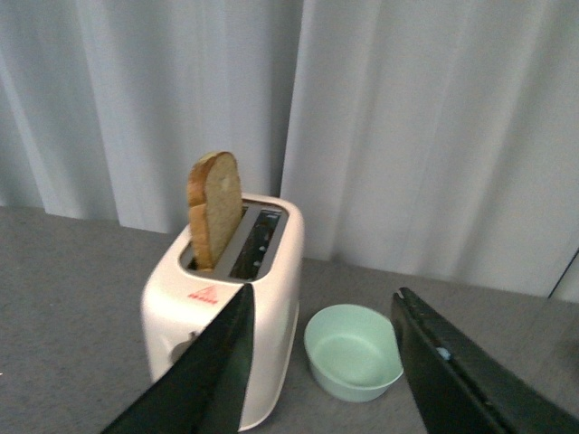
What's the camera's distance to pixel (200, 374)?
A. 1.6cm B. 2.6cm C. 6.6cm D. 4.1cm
C.
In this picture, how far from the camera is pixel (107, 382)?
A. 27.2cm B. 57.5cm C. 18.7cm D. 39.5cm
D.
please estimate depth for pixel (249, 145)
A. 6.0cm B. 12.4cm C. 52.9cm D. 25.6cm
C.
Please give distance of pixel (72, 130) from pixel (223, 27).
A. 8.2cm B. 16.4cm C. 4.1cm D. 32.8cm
D.
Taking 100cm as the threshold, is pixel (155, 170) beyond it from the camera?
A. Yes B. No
B.
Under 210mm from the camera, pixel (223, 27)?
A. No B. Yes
A.
